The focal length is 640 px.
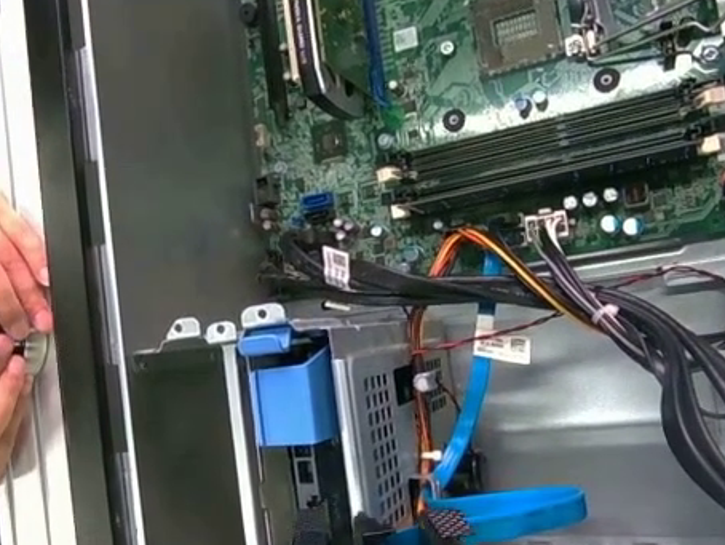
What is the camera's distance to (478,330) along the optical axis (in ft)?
0.92

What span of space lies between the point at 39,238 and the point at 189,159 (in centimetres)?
23.2

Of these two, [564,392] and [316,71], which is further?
[564,392]

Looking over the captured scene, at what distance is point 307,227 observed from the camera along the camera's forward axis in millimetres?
362

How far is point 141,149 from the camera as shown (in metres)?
0.26

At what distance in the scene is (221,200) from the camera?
331 mm

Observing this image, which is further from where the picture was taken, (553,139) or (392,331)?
(553,139)

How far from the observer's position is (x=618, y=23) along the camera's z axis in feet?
1.00

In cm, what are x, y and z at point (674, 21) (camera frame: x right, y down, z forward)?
(14.0, -11.3, 29.3)

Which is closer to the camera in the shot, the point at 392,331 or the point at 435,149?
the point at 392,331

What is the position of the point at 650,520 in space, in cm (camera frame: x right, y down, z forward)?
(13.9, 12.0, 30.7)

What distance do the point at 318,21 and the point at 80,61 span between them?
0.11 metres

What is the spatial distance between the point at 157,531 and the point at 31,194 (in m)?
0.34

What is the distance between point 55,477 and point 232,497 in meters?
0.24

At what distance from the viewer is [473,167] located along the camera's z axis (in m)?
0.32

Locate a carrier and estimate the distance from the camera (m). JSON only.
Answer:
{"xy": [291, 390], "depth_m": 0.209}

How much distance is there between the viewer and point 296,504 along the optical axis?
0.21 meters

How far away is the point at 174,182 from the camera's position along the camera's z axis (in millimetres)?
289
